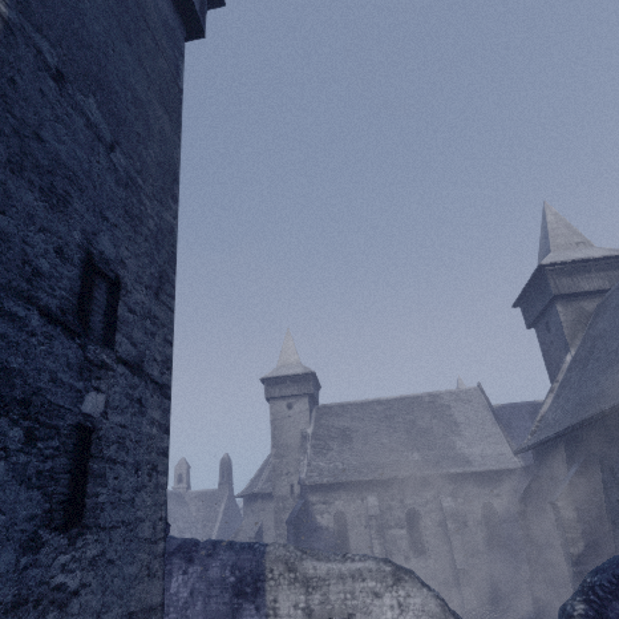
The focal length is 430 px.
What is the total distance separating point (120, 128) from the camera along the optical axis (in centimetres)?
517

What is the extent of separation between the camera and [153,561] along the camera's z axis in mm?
4279

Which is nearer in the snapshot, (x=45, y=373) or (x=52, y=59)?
(x=45, y=373)

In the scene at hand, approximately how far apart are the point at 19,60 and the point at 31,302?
2.09 meters

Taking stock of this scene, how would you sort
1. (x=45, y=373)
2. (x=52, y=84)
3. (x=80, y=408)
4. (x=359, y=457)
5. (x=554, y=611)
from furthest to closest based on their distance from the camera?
(x=359, y=457), (x=554, y=611), (x=52, y=84), (x=80, y=408), (x=45, y=373)

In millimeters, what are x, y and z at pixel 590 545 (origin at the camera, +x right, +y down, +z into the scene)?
(8413, 7158, 12959)

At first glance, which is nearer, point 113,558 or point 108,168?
point 113,558

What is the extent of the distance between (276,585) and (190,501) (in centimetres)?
4429

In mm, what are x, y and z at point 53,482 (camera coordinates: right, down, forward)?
(-2006, 1359, 3102)

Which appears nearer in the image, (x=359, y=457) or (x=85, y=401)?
(x=85, y=401)

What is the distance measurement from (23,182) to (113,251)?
1.25 meters

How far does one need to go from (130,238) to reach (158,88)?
3.03 m

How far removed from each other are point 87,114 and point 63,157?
2.70 ft

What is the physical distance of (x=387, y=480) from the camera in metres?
26.3

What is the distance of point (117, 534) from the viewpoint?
12.3 feet

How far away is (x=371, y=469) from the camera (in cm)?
2687

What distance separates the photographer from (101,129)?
15.5ft

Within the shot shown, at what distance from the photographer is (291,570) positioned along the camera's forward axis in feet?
29.3

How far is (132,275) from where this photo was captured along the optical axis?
15.9 feet

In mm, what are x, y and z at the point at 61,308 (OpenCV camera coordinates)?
(-2159, 1, 3553)

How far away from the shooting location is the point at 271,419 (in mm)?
31720

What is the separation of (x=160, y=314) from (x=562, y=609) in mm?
8355

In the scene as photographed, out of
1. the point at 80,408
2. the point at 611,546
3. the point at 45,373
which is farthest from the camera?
the point at 611,546
